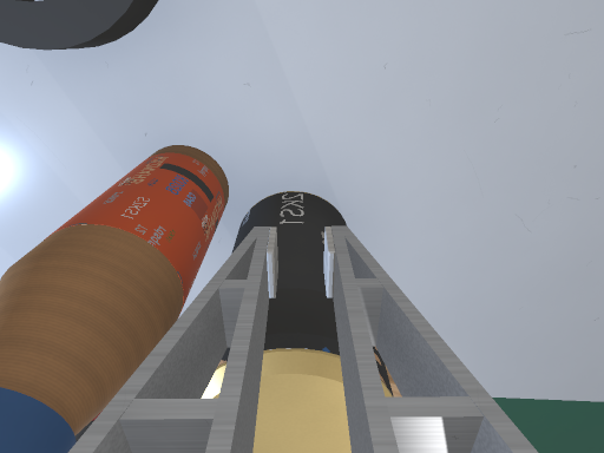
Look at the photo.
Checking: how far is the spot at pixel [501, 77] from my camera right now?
174 millimetres
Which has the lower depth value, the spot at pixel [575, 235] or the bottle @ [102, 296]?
The bottle @ [102, 296]
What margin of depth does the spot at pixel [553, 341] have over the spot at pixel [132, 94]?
82 millimetres
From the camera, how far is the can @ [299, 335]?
100 millimetres
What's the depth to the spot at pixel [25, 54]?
167 millimetres
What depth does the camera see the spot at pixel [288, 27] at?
163 millimetres
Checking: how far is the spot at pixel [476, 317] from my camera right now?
246 millimetres
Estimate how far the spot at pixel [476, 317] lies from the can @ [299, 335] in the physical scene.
192 millimetres
